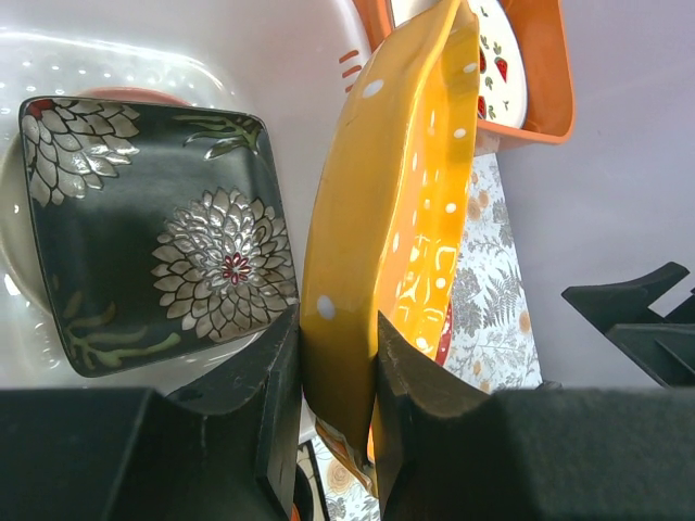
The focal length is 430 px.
[request] How wide is the dark plate at (160, 230) from the gripper's point of view? Use a full sentence.
[reply] The breadth of the dark plate at (160, 230) is about 0.195 m.
[request] From where this photo was taken, how far away is the dark plate at (160, 230)? Use a full sentence.
[reply] The dark plate at (160, 230) has a depth from the camera of 0.339 m.
